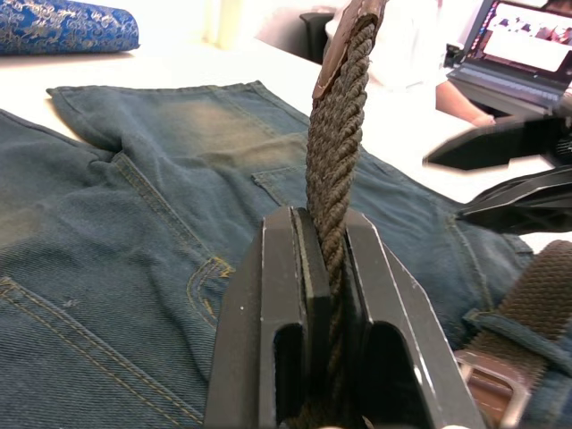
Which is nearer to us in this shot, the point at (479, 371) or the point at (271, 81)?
the point at (479, 371)
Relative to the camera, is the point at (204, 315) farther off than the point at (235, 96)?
no
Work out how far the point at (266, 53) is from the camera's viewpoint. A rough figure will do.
about 748 millimeters
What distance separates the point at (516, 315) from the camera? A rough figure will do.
about 197 millimeters
